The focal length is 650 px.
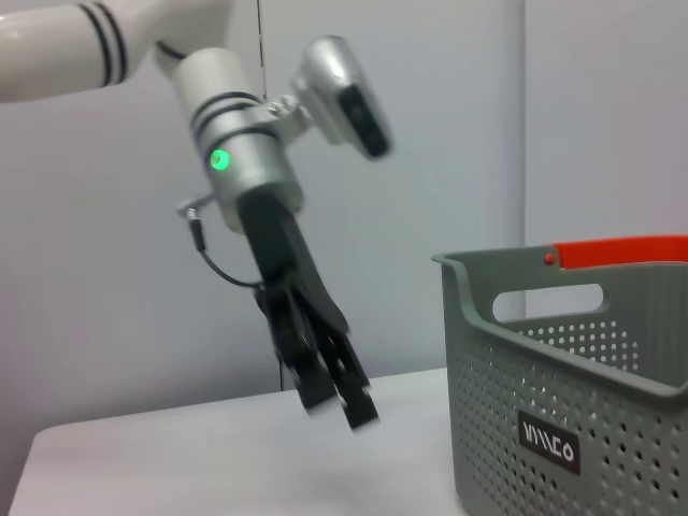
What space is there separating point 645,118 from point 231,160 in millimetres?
477

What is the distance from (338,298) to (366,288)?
42 millimetres

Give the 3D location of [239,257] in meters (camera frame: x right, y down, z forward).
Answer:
(-0.145, -0.003, 0.844)

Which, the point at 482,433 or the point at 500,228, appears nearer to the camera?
the point at 482,433

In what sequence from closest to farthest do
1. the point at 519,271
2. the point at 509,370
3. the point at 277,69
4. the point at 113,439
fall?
the point at 509,370 → the point at 519,271 → the point at 113,439 → the point at 277,69

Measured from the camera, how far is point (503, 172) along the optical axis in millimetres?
921

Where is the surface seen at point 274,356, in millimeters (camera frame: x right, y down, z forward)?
(-102, 130, 873)

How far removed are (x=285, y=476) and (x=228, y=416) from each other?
6.75 inches

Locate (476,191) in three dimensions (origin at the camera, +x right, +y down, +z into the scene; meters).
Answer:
(0.177, -0.095, 0.917)

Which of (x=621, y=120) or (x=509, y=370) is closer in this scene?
(x=509, y=370)

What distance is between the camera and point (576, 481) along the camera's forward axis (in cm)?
35.8

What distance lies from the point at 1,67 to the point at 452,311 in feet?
1.171

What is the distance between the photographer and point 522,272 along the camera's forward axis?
56.1 centimetres

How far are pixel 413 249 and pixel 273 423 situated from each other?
32.5cm

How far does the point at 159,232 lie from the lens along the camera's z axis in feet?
2.669

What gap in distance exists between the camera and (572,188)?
82.1cm

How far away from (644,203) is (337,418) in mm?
409

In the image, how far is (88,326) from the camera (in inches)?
31.50

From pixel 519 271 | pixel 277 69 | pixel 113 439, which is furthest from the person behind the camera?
pixel 277 69

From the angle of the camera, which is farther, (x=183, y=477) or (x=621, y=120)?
(x=621, y=120)

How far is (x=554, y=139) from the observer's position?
84.0 centimetres

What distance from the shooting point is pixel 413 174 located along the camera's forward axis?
0.891 meters

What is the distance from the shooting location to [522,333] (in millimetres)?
567
